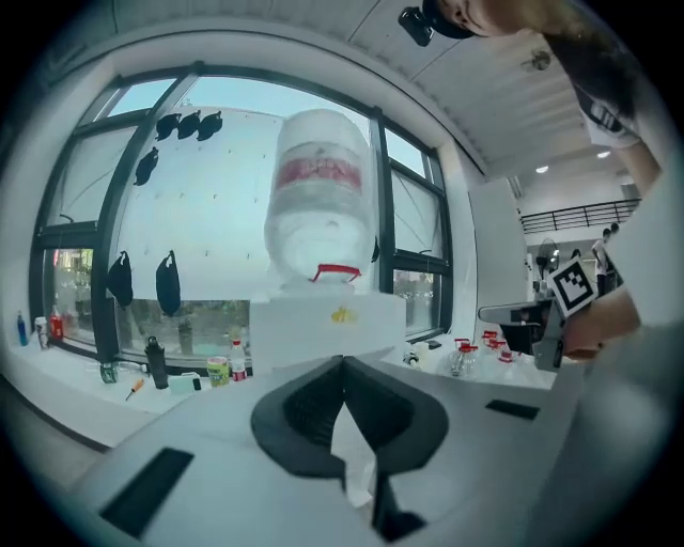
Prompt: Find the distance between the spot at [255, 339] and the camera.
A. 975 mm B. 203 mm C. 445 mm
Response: B. 203 mm

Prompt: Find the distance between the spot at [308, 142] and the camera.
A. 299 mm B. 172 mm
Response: A. 299 mm

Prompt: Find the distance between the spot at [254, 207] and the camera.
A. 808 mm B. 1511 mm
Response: A. 808 mm

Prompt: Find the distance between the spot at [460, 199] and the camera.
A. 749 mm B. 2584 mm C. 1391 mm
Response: C. 1391 mm

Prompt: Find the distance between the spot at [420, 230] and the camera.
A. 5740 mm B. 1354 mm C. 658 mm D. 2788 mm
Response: B. 1354 mm

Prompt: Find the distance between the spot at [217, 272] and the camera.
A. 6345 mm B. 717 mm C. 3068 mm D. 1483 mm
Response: B. 717 mm

